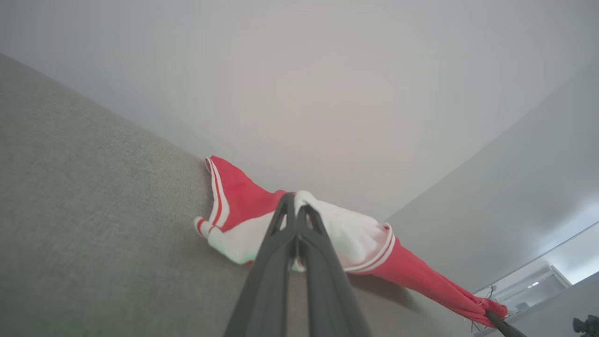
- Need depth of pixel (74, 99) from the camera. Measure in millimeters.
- About 236 millimetres
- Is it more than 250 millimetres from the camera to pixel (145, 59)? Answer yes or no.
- Yes
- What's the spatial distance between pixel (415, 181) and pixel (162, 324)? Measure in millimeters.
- About 622 millimetres
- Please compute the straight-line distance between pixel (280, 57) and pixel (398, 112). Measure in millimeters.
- About 278 millimetres
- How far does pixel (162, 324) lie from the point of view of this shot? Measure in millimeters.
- About 139 millimetres
